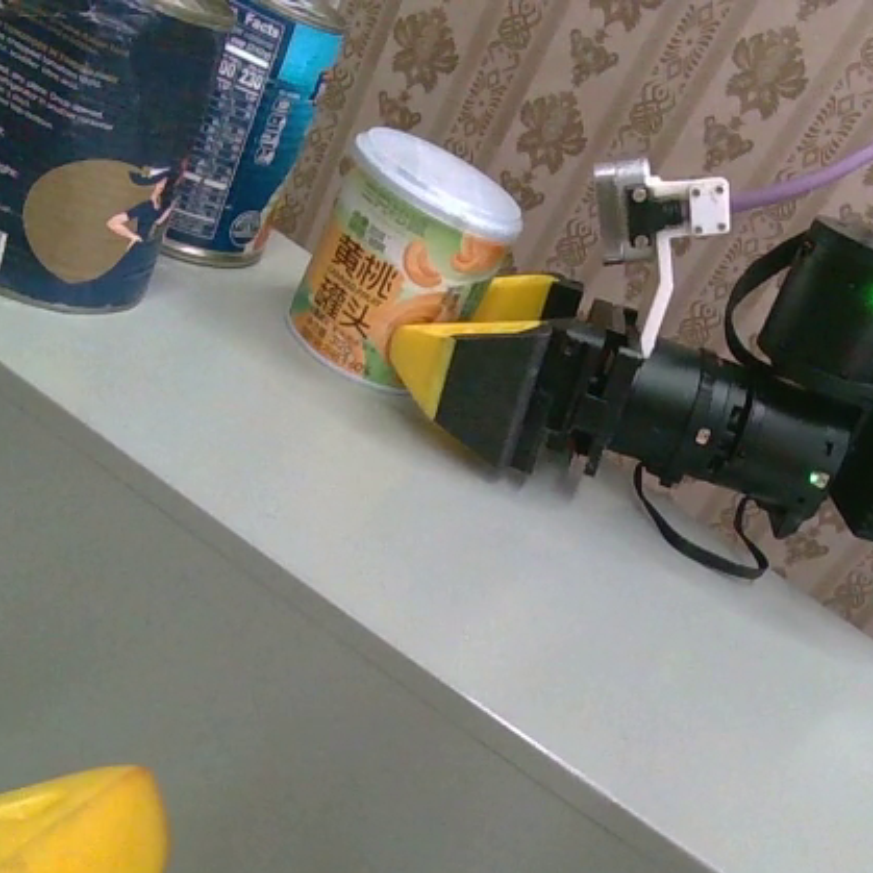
In Hebrew reading order, which of the blue-labelled can at pixel column 284, row 42 or the dark can at pixel column 67, row 105 would be read last? Format: JSON
Answer: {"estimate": "the dark can"}
Suppose the picture were reflected as in a mirror. Where would the gripper sit relative to the blue-labelled can at pixel column 284, row 42, right or left? Format: JSON
Answer: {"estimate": "left"}
Counting everything to the gripper's left as seen by the camera, is the dark can at pixel column 67, row 105 one of the things counted? Format: JSON
Answer: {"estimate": "yes"}
